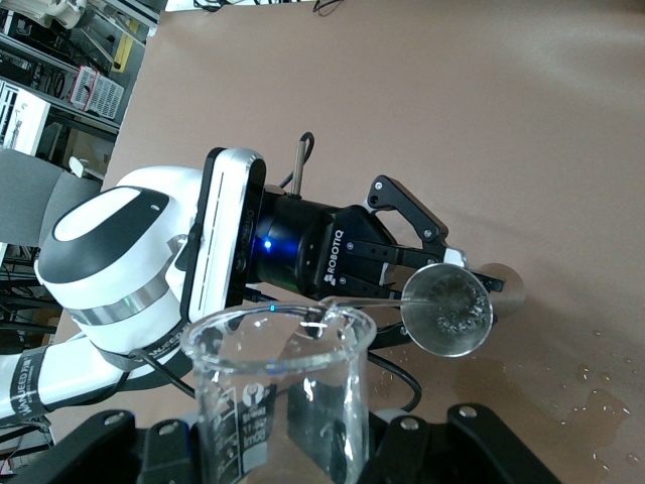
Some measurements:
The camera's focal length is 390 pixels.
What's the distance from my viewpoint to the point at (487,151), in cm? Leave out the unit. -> 43.6
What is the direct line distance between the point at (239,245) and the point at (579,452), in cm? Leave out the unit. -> 34.7
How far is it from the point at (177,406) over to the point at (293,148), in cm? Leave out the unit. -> 52.1
